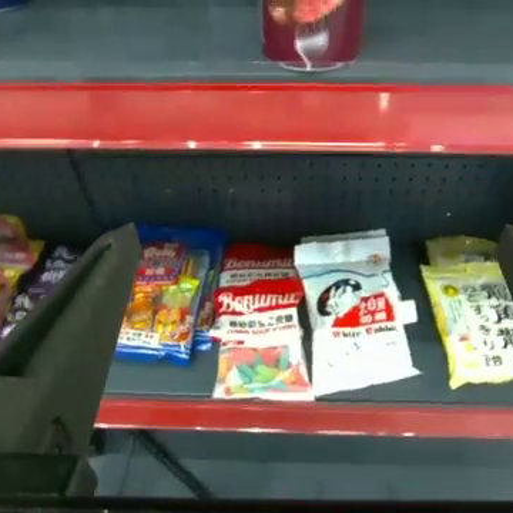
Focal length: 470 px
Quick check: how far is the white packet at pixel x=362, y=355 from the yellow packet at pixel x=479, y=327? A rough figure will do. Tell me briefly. About 0.17 metres, straight-line.
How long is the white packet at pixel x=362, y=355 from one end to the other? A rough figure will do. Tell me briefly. 0.21 metres end to end.
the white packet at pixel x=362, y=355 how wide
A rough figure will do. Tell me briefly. Maybe 0.12 metres.
